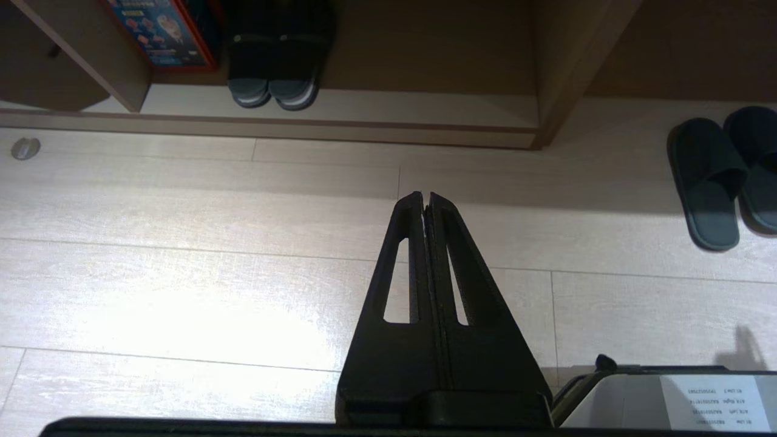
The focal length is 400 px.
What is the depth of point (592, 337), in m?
0.677
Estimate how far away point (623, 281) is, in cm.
70.8
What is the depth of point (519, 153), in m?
0.802
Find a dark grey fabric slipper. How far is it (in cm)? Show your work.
Pixel: (708, 164)
Edge pixels: (695, 119), (731, 247)
Span in the image = sqrt((731 - 695)^2 + (247 - 119)^2) = 133 px
Actual span: about 26.0 cm
Distance from the camera = focal length * actual span / span in the image = 400 * 26.0 / 133 = 78.2 cm
